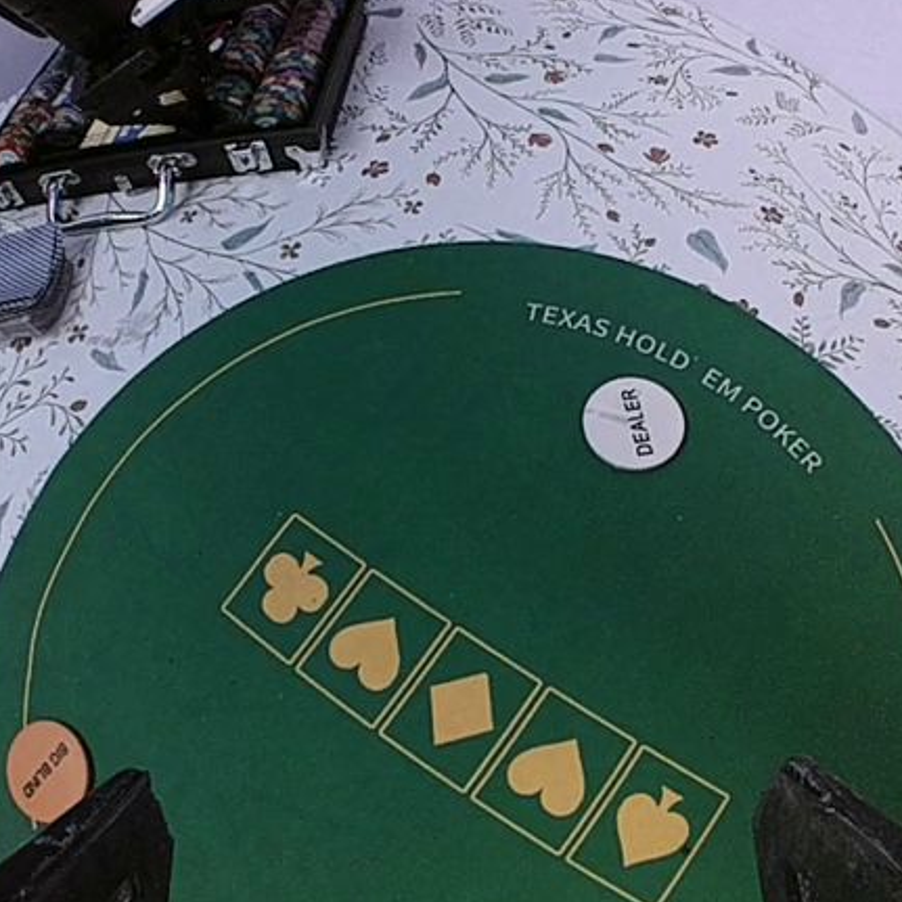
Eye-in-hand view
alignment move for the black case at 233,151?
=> left 5.4 inches, up 3.3 inches
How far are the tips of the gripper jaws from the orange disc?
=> about 10.8 inches
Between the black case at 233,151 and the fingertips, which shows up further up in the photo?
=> the black case at 233,151
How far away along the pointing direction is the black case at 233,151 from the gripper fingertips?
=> about 15.2 inches
